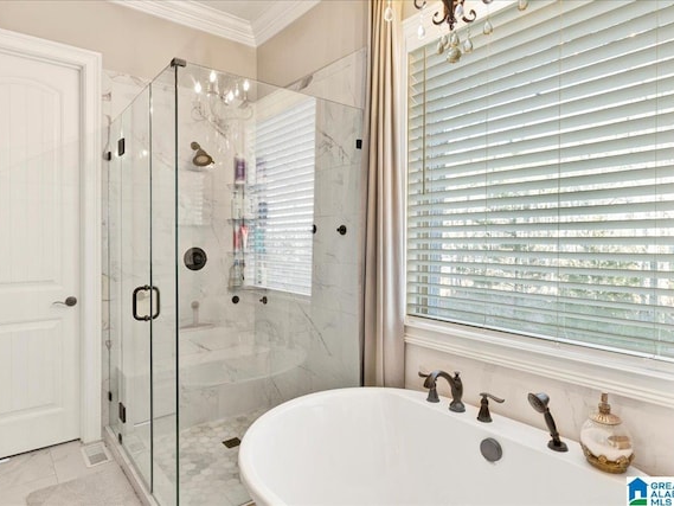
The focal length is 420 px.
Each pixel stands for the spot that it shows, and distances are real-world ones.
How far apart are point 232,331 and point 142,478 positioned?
83 centimetres

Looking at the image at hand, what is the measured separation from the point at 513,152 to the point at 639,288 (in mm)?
651

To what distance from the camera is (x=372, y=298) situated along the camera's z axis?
2.06 meters

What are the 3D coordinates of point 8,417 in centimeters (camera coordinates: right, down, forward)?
(-189, 95, 234)

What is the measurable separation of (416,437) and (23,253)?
2.36 meters

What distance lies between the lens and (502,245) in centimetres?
172

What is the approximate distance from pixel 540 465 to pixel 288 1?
2.89 metres

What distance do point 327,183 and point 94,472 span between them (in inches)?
78.4

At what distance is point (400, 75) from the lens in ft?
6.67

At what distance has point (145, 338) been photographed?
6.67 ft

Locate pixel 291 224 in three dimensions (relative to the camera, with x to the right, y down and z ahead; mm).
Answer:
(-237, -149, 2183)

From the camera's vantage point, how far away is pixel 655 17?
1331 mm

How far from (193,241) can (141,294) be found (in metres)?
0.48

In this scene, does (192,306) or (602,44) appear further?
(192,306)

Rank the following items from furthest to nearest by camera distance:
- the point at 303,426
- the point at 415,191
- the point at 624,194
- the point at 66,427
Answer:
1. the point at 66,427
2. the point at 415,191
3. the point at 303,426
4. the point at 624,194

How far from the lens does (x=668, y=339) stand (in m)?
1.33

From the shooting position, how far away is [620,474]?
4.20ft

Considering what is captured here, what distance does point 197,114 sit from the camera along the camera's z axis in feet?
5.98

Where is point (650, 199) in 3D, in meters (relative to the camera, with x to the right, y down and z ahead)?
(0.99, -0.17, 1.36)

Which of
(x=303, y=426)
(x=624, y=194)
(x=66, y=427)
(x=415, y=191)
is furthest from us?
(x=66, y=427)

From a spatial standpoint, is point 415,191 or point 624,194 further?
point 415,191

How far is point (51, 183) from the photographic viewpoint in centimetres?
244

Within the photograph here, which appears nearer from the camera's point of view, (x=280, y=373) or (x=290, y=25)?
(x=280, y=373)
